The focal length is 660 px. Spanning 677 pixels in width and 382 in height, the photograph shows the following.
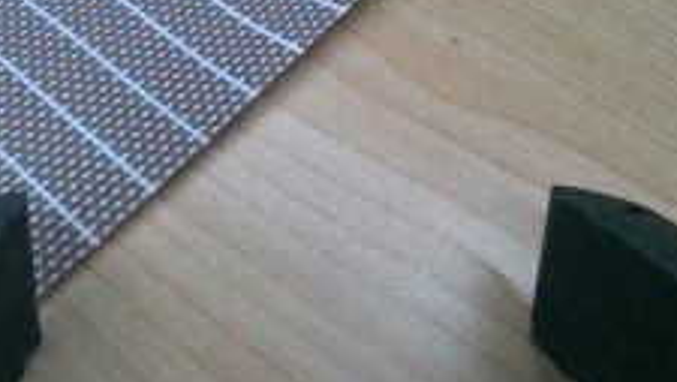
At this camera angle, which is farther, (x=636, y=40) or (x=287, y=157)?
(x=636, y=40)

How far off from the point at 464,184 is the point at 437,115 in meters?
0.015

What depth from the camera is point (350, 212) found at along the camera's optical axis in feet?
0.374

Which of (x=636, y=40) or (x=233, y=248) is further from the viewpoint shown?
(x=636, y=40)

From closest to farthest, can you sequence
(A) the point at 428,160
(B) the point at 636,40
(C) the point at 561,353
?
(C) the point at 561,353
(A) the point at 428,160
(B) the point at 636,40

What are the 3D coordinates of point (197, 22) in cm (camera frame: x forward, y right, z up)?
(12.6, -2.8, 3.3)

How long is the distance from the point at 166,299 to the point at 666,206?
8.8cm

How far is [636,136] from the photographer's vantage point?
13.1 cm

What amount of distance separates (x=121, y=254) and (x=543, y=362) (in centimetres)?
6.9

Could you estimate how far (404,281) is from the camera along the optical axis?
0.362ft

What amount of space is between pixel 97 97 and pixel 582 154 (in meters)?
0.089

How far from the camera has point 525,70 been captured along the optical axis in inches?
5.28

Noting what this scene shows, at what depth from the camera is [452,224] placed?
11.6 centimetres

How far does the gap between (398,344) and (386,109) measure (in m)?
0.044

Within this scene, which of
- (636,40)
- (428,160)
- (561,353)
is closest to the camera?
(561,353)

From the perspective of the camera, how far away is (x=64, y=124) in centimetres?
11.2

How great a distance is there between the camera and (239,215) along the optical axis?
4.35 inches

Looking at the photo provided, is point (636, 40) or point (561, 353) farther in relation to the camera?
point (636, 40)

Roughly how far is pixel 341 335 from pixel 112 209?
0.141 feet

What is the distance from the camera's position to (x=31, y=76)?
0.115 meters

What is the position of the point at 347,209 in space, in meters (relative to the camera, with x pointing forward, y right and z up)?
(0.114, 0.001, -0.003)

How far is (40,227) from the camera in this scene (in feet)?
0.337

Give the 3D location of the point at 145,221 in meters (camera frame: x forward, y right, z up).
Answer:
(0.107, -0.033, -0.005)
